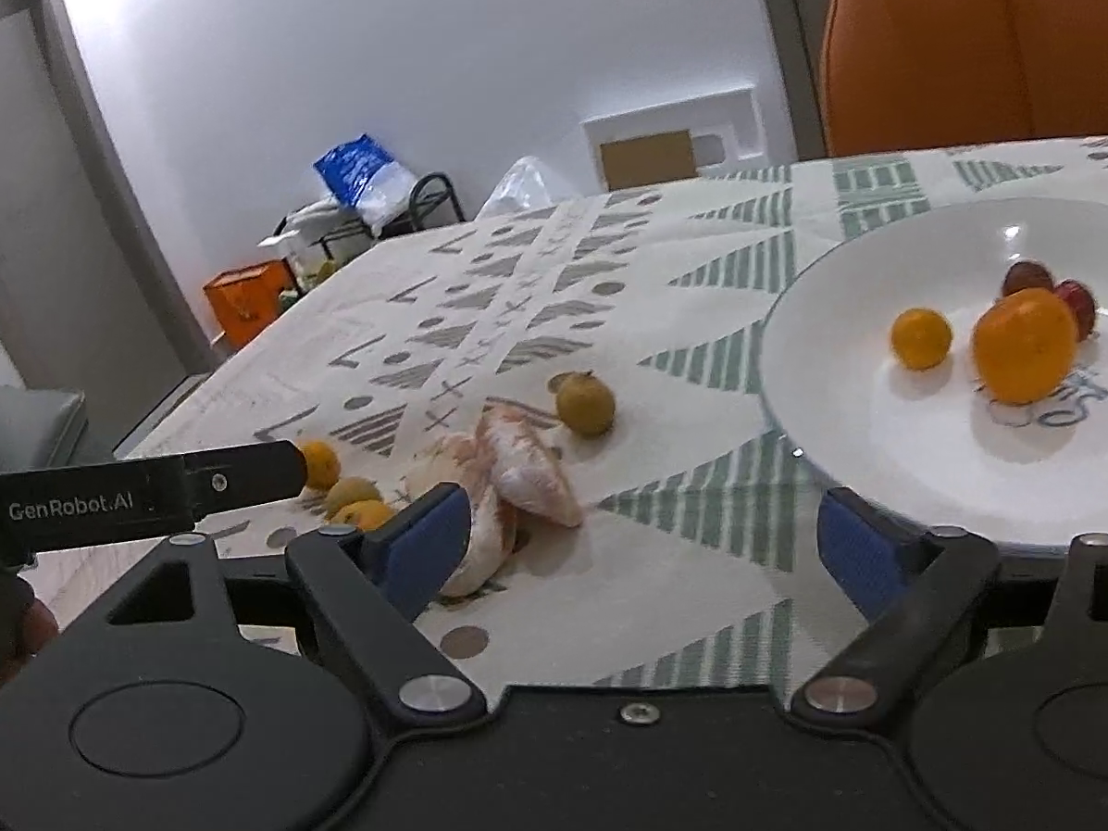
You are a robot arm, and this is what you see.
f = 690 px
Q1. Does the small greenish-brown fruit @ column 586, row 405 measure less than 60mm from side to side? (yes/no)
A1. Yes.

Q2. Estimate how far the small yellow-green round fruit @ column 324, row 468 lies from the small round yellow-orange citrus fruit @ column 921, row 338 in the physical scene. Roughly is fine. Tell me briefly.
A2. About 267mm, straight-line.

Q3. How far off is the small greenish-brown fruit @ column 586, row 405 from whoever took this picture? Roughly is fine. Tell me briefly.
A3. 278mm.

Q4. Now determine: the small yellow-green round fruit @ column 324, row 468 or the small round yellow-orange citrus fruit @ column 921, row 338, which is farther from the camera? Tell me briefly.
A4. The small yellow-green round fruit.

